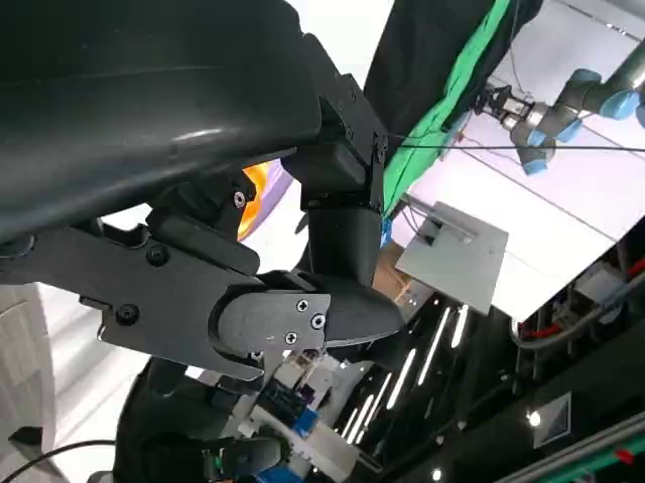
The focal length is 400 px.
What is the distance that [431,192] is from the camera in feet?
7.818

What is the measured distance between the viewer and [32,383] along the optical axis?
151.9cm

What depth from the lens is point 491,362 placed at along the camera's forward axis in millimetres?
4718

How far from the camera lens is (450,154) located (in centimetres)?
222.3

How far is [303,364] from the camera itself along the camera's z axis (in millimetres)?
6175

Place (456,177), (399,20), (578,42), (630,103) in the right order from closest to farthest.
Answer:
(399,20) < (630,103) < (578,42) < (456,177)

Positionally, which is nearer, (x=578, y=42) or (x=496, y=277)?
(x=496, y=277)

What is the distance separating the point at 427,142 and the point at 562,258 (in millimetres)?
1615

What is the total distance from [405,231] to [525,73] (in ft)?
3.293

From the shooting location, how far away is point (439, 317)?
19.469 feet

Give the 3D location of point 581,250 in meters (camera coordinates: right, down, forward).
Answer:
(1.381, 0.038, 2.148)

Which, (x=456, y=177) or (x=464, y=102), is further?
(x=456, y=177)

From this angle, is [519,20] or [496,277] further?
[496,277]

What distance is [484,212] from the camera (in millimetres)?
2296

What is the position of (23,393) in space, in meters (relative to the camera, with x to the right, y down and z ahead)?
(-1.160, 0.579, 1.496)

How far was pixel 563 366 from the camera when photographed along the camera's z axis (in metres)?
3.885

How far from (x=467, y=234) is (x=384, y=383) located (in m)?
4.945

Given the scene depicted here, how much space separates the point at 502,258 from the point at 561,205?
845 millimetres

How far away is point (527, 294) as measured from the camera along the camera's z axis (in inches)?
94.45

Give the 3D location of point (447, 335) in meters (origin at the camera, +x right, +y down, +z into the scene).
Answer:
(1.771, 1.375, 5.859)

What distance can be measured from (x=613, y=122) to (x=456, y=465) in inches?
153.22

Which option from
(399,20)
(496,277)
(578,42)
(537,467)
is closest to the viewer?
(399,20)

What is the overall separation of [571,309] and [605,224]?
2.403m
